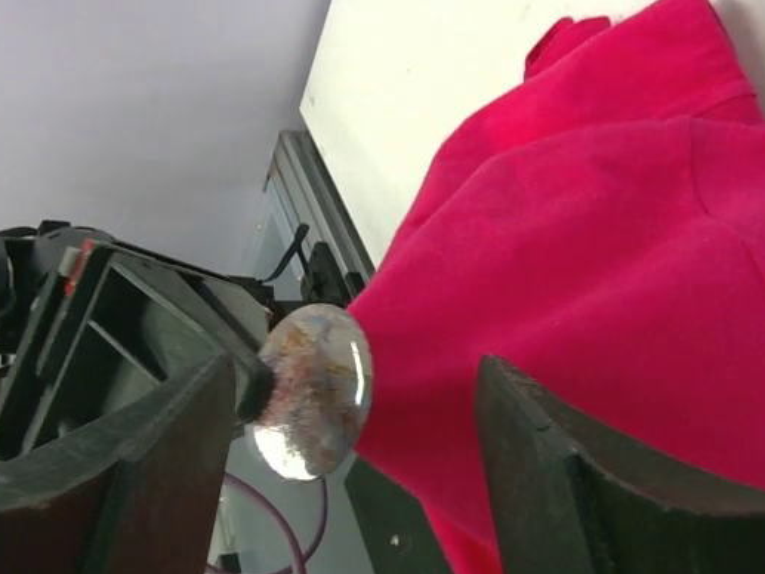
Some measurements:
Need to know how long the brooch is before moving on. Give it in millimeters. Roughly is fine.
43 mm

Checking: how far is the brooch from my camera right now in millimeters? Roughly is fine.
153 mm

